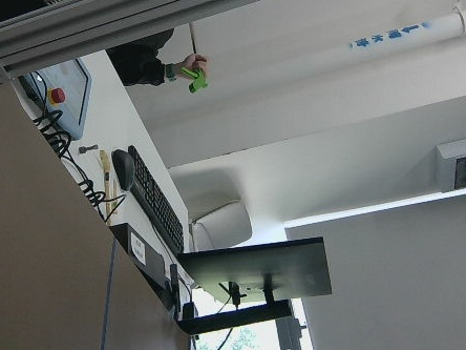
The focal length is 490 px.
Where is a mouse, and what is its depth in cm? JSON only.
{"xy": [123, 161], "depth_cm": 123.4}
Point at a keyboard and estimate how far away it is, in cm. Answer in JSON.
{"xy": [146, 191], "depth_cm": 138.4}
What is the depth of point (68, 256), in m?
0.68
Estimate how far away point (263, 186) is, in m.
2.65
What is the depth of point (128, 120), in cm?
144.9
